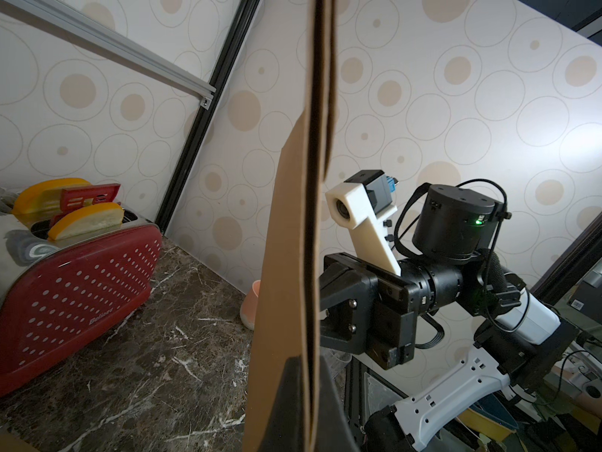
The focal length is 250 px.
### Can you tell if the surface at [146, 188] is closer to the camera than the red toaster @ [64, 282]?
No.

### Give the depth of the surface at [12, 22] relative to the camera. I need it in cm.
34.7 cm.

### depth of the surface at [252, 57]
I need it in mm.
715 mm.

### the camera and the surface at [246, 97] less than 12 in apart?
No.

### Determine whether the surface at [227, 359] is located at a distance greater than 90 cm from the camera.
No.

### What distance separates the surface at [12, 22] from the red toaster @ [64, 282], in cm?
33.8 cm.

